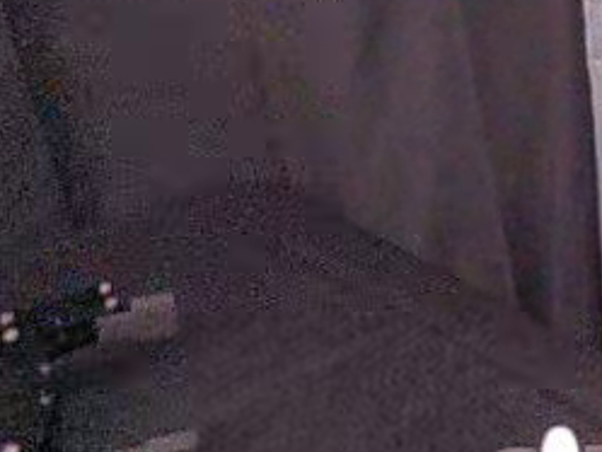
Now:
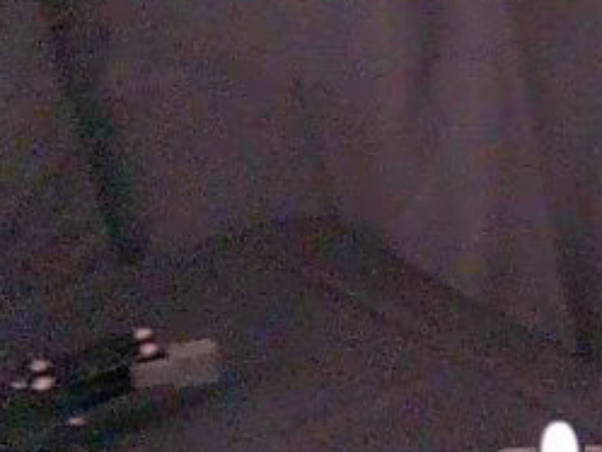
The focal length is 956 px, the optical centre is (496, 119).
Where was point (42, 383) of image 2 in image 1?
[10, 334]
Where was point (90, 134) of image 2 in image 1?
[43, 98]
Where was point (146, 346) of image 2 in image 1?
[109, 300]
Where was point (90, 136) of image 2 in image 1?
[43, 100]
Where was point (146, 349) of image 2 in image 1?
[109, 303]
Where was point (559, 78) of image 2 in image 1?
[505, 45]
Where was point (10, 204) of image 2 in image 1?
out of view
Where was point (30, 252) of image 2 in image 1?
out of view
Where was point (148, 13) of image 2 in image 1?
out of view
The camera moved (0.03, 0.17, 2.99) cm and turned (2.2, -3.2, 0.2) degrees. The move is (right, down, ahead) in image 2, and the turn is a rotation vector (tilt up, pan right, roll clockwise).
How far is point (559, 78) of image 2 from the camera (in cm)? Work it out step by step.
Match in image 1: (505, 45)
Lens distortion: small
Without the rotation = (505, 45) rotated by (-2.2, 3.2, -0.2) degrees = (558, 82)
Shift in y = 82 - 78 = 4 px, too small to triangulate
Estimated depth ~ 88.8 cm
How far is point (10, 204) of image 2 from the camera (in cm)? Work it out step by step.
Match in image 1: out of view, so can't triangulate
Estimated depth ~ 76.2 cm
